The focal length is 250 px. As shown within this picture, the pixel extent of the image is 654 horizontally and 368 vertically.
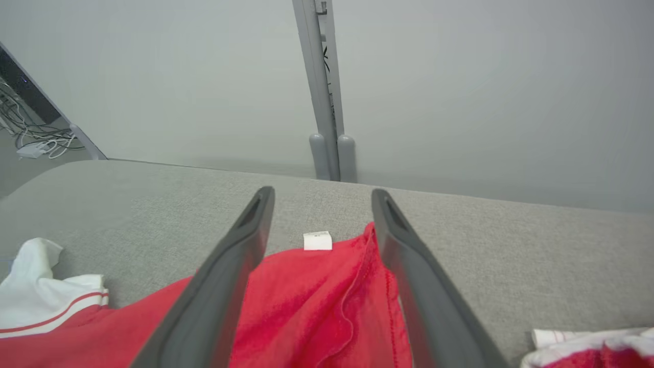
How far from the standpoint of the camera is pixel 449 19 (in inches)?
14.33

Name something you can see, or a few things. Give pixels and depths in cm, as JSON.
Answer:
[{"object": "red cloth", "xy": [317, 307], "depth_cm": 17.7}]

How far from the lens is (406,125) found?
512 millimetres

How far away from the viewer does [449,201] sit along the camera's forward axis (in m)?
0.28

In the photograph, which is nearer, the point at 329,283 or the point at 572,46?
the point at 329,283

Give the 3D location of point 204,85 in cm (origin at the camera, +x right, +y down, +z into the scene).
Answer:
(-29.4, -23.3, 60.1)

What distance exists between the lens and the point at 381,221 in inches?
3.64

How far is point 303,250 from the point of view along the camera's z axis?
23.6cm

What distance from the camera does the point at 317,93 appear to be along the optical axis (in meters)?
0.52

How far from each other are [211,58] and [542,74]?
0.61 meters

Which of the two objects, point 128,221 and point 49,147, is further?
point 49,147

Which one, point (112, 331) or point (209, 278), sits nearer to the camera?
point (209, 278)

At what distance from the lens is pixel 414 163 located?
1.887 feet

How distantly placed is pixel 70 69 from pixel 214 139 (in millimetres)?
495

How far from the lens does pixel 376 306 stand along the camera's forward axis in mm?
186

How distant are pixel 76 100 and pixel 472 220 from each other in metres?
1.20

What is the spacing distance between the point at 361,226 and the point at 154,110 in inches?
29.94

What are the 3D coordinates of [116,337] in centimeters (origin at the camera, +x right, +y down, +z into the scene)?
(-15.9, 11.9, 18.2)
